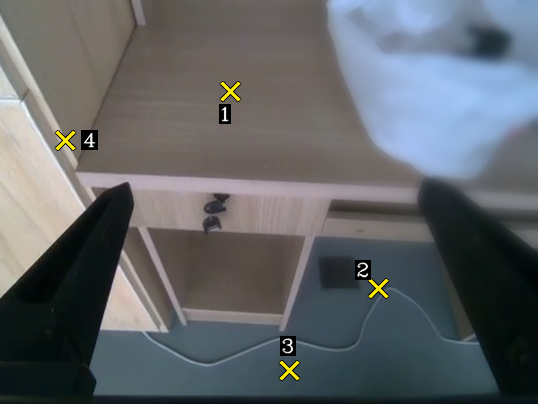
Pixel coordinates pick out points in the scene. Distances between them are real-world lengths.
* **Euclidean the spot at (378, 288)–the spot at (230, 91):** 77.6 cm
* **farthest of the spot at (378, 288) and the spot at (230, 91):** the spot at (378, 288)
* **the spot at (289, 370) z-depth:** 93.1 cm
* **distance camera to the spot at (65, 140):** 39.0 cm
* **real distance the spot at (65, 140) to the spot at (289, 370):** 77.7 cm
